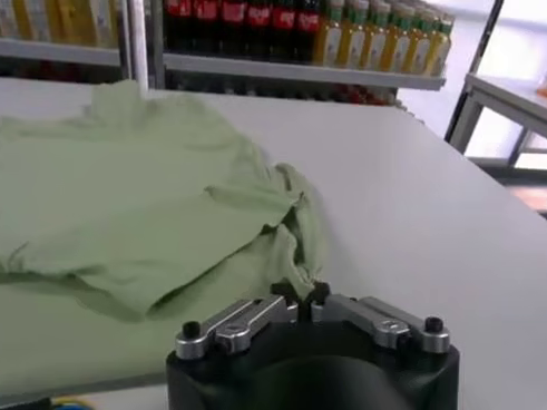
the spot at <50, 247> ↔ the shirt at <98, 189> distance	8.4 centimetres
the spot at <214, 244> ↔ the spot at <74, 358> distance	11.0 centimetres
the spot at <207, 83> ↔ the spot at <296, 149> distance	94.1 centimetres
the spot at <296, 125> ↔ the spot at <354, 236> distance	24.1 centimetres
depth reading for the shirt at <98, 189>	32.6 centimetres
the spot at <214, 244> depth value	27.0 centimetres
